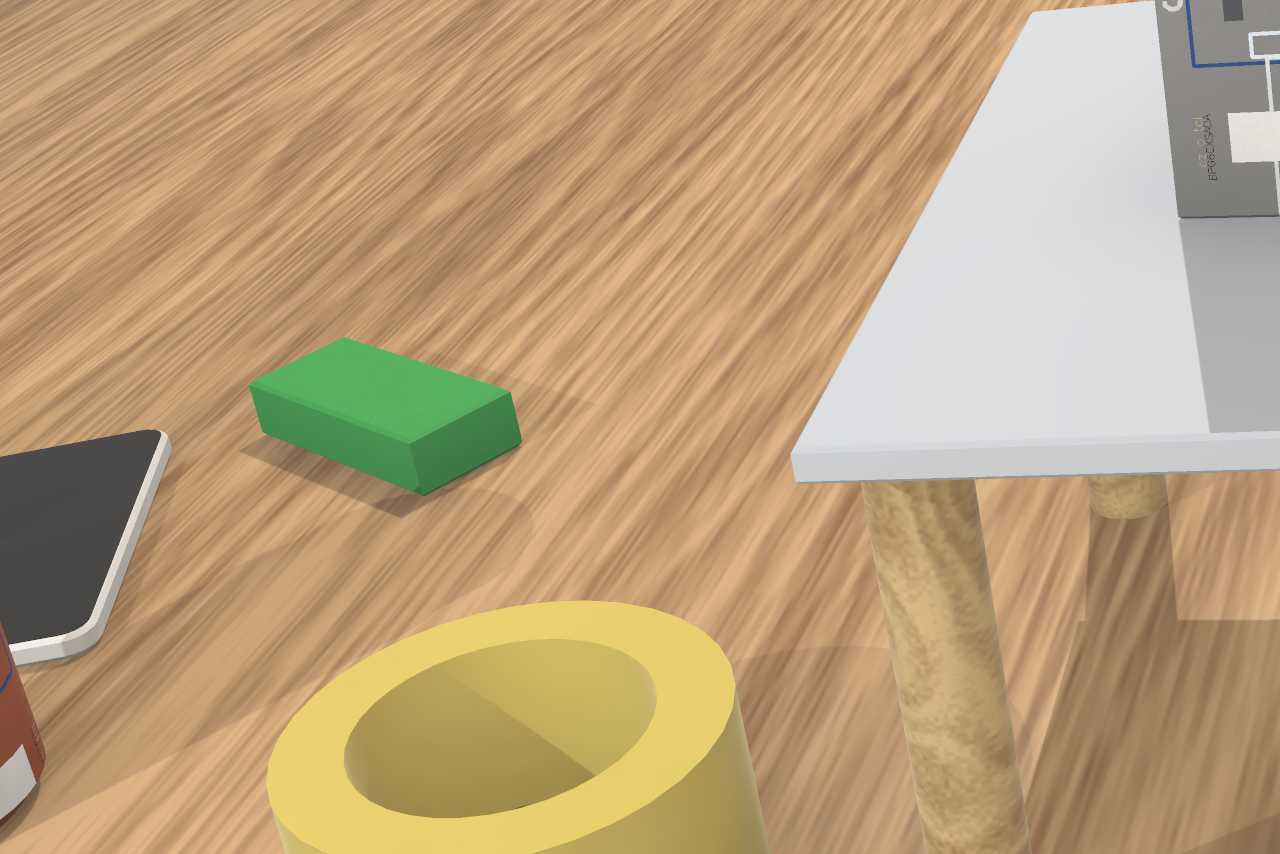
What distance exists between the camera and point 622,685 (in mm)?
597

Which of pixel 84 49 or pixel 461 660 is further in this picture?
pixel 84 49

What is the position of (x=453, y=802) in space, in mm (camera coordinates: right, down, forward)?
(-48, 96, 617)

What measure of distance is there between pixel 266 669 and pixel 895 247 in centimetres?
32.7

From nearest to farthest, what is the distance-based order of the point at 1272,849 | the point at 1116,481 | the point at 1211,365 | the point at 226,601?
the point at 1211,365, the point at 1272,849, the point at 1116,481, the point at 226,601

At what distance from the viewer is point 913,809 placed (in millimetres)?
590

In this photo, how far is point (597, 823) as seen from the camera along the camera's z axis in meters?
0.525

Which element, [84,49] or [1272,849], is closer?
[1272,849]

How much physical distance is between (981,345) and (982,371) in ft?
0.041

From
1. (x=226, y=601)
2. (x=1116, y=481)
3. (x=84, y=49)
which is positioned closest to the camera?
(x=1116, y=481)

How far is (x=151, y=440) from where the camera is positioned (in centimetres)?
87.5

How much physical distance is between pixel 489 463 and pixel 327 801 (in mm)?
276

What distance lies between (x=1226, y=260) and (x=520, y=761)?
230 mm

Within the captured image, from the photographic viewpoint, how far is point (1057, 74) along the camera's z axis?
24.54 inches

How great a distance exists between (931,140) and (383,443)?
1.080ft

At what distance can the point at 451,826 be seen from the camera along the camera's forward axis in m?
0.535

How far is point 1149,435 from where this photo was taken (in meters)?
0.432

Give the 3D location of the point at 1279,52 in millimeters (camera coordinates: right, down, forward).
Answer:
(131, -77, 493)

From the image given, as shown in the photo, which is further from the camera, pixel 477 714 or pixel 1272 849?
pixel 477 714

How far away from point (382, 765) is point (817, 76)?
2.029 feet

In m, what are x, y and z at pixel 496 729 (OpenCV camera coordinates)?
(-0.037, 0.077, 0.615)

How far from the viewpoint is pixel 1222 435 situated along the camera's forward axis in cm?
42.7

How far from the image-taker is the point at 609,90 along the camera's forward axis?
1187 millimetres
